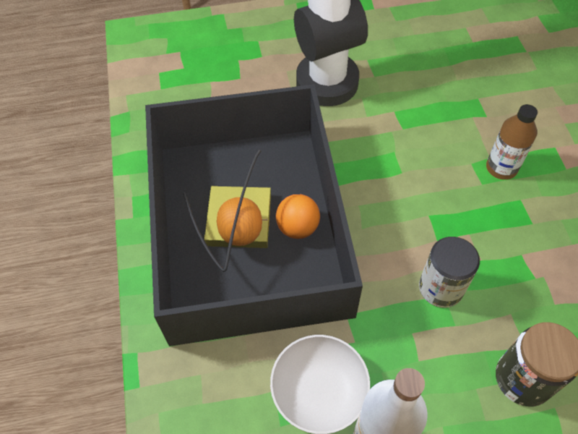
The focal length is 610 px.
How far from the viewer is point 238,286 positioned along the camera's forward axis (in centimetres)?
101.6

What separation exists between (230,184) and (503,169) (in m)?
0.493

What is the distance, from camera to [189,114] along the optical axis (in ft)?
3.606

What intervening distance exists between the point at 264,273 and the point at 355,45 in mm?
454

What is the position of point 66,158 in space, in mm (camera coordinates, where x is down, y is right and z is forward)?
(-187, -704, 1947)

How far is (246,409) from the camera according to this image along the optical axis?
2.998 ft

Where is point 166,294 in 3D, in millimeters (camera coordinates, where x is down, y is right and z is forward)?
(120, -191, 959)

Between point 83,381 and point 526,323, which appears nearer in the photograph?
point 526,323

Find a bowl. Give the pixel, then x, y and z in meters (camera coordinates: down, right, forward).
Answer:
(319, 384), at (0.252, 0.046, 0.928)

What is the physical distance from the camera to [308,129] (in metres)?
1.184

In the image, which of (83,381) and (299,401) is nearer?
(299,401)

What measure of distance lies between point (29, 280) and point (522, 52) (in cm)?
139.3

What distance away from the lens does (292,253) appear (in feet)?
3.437

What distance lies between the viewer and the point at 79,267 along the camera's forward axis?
1740 mm

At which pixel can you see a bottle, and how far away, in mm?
[394, 406], 664 mm

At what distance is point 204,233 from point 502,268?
509mm

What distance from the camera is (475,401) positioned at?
3.003ft

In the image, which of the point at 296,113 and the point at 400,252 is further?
the point at 296,113

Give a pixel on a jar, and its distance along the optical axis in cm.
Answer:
(538, 364), 81.2 cm

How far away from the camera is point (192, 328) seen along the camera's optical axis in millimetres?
919
